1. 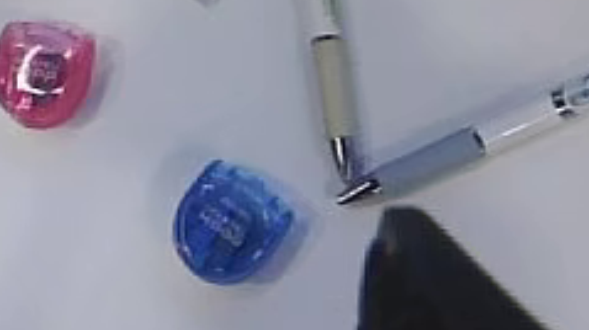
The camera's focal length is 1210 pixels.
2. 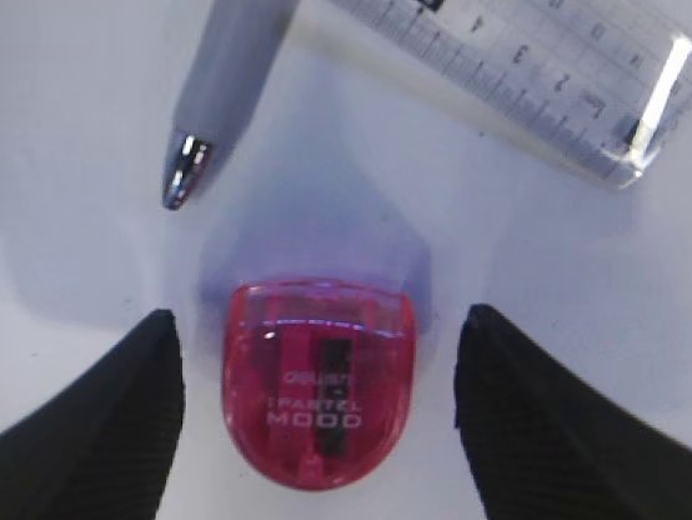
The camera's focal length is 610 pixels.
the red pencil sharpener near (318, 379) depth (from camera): 0.115 metres.
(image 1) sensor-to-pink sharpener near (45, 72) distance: 0.460 metres.
